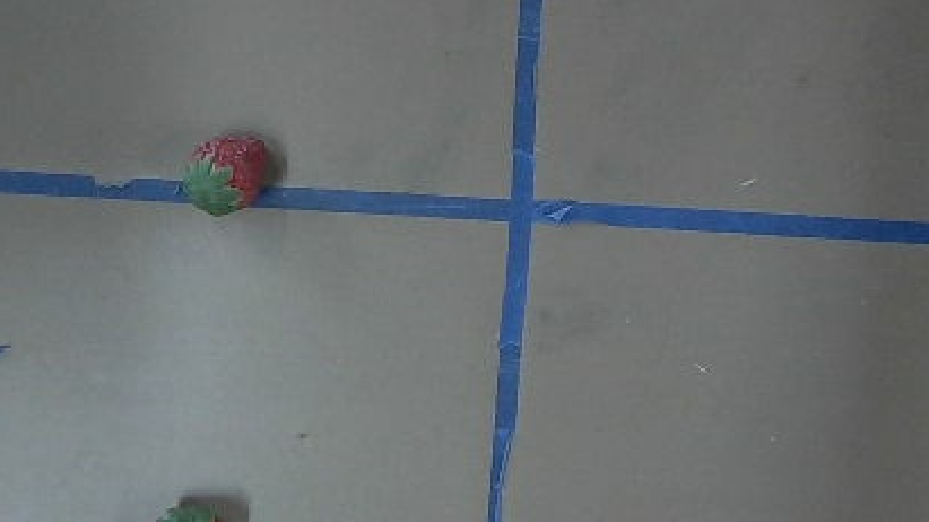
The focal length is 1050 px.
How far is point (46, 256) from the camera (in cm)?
46.7
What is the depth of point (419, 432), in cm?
48.1
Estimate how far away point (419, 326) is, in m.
0.476
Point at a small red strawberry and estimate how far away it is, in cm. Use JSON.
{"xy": [224, 166], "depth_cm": 43.7}
